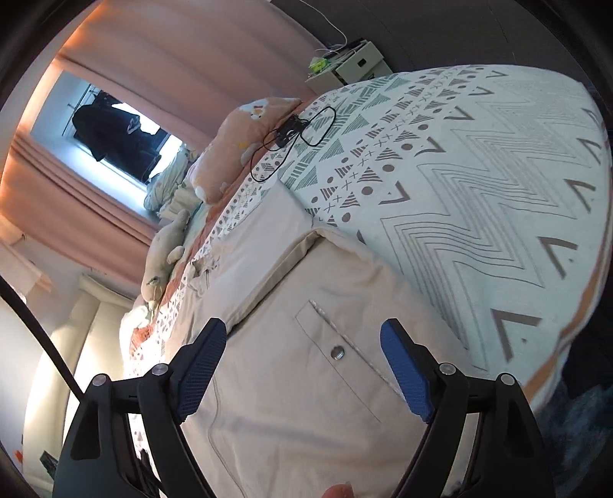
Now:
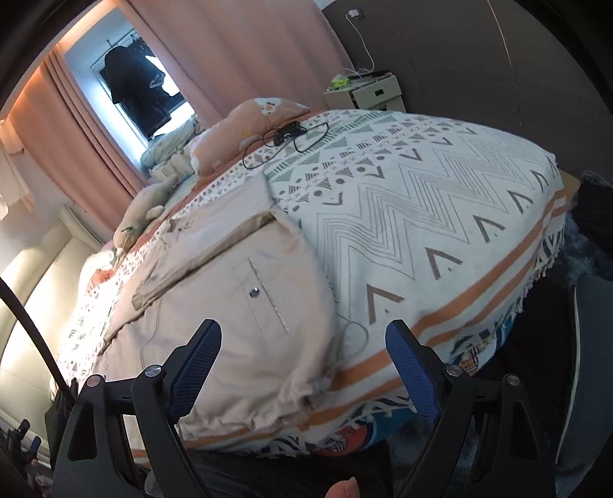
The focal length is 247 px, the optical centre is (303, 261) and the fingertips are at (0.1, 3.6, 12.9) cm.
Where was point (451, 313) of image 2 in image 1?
[580, 317]
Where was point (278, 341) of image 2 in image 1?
[396, 416]
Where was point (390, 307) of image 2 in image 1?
[528, 334]
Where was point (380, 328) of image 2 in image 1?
[521, 364]
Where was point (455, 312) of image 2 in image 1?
[583, 314]
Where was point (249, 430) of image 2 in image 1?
out of view
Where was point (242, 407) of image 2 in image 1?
out of view
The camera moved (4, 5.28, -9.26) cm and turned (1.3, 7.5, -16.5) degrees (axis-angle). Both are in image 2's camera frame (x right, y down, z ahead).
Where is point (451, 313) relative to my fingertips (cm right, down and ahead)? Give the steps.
Match in image 1: (580, 317)
Lens distortion: too large to triangulate
Depth ≈ 20.3 cm
Right of the camera ≈ 14.3 cm
Down from the camera ≈ 5.0 cm
From the fingertips = (right, down, depth) − fingertips = (14.3, 5.0, 20.3) − (0.1, 3.6, 12.9) = (14.2, 1.4, 7.4) cm
Between the fingers? no
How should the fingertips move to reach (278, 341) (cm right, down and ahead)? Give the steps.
Match in image 1: (396, 416)
Lens distortion: too large to triangulate
Depth ≈ 24.1 cm
Right of the camera ≈ -2.6 cm
Down from the camera ≈ 8.1 cm
From the fingertips = (right, down, depth) − fingertips = (-2.6, 8.1, 24.1) − (0.1, 3.6, 12.9) = (-2.7, 4.5, 11.2) cm
Between the fingers? no
